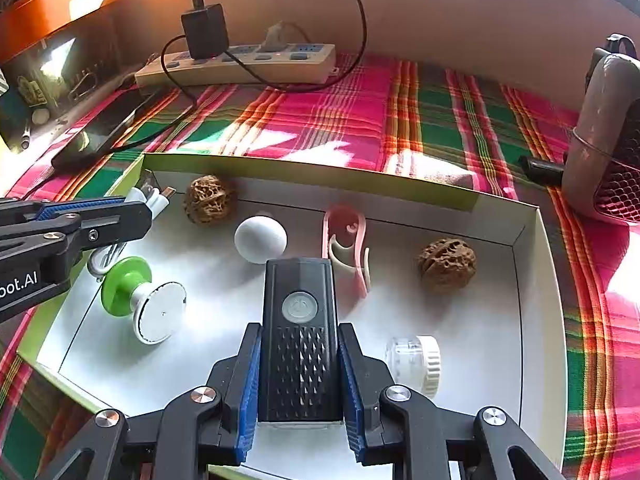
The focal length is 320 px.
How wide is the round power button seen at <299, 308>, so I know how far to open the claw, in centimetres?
About 1.3 cm, judging by the image.
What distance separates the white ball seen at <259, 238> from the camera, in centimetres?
About 15.6 cm from the camera.
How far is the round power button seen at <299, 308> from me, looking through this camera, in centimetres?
11.4 cm, roughly.
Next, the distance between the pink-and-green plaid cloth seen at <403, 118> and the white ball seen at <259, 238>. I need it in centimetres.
That's roughly 18.9 cm.
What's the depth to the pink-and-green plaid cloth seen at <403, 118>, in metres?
I'd estimate 0.257 m.
